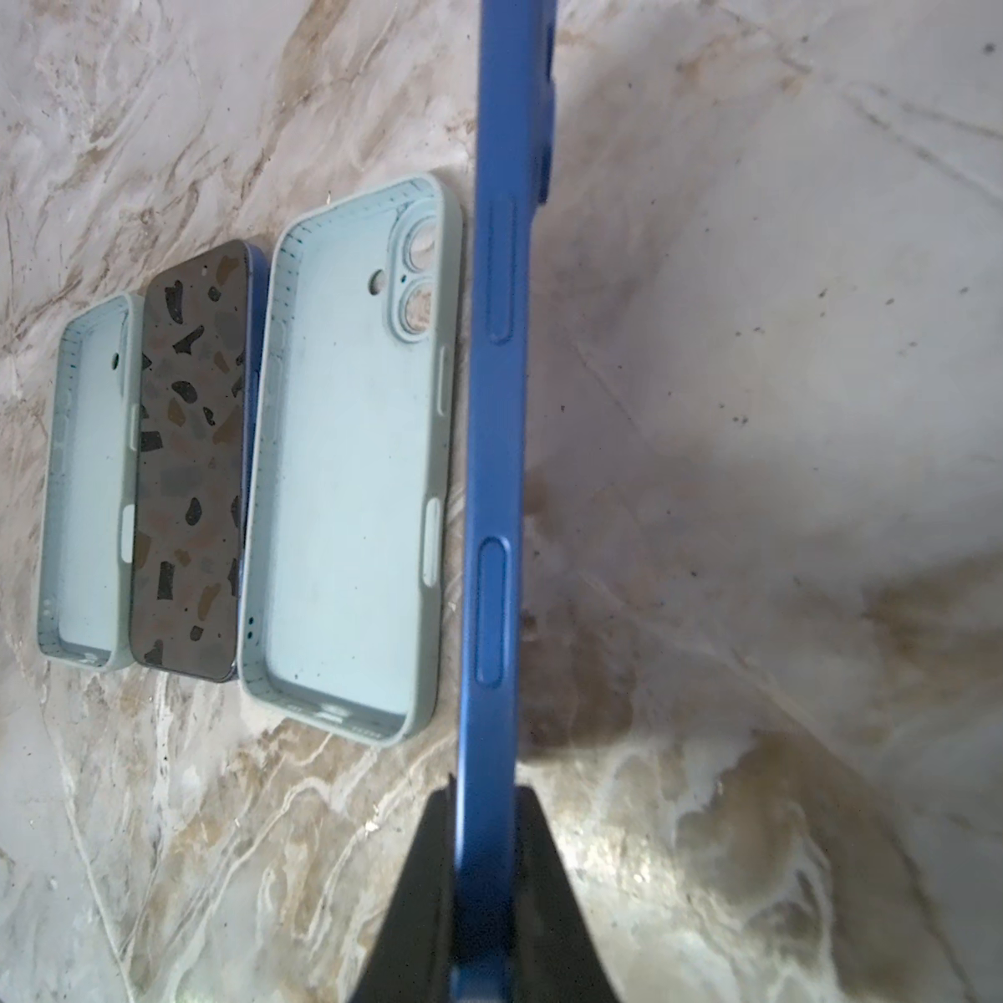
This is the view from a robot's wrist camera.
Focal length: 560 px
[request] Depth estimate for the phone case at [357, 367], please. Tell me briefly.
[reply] I'd estimate 17.6cm.
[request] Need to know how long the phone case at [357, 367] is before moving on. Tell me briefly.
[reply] It measures roughly 15.5cm.
